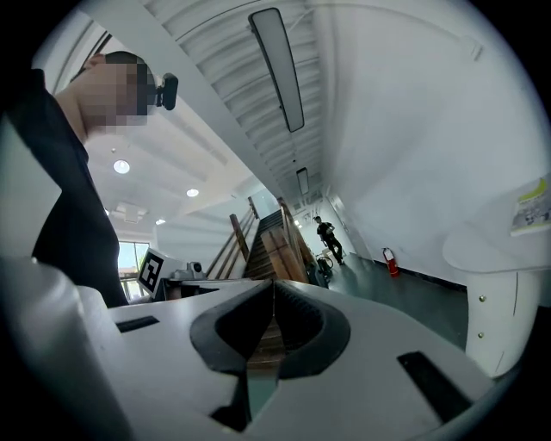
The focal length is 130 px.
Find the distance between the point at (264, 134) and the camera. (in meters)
1.59
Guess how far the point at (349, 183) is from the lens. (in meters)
2.01
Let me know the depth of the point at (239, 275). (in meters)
2.40
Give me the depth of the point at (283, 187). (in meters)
3.21
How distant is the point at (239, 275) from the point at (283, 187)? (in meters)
2.24
